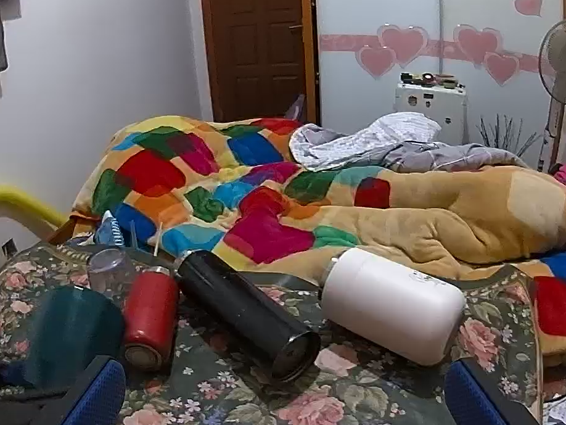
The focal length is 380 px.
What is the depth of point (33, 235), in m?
1.437
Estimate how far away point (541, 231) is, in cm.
59.2
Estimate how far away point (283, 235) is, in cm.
75.0
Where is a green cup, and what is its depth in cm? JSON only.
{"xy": [65, 335], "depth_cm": 22.1}
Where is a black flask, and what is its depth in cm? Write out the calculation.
Location: (247, 313)
Opposite edges: (227, 330), (261, 292)
Span in the image = sqrt((261 - 227)**2 + (330 - 292)**2) = 51 px
Physical span ~ 5.1 cm
Distance = focal length * physical span / span in the image = 380 * 5.1 / 51 = 38.0 cm
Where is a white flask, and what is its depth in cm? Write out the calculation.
Location: (392, 304)
Opposite edges: (374, 343), (405, 266)
Span in the image = sqrt((405 - 374)**2 + (343 - 266)**2) = 83 px
Physical span ~ 8.1 cm
Distance = focal length * physical span / span in the image = 380 * 8.1 / 83 = 37.1 cm
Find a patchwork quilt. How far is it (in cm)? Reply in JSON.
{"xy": [324, 211], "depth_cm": 80.7}
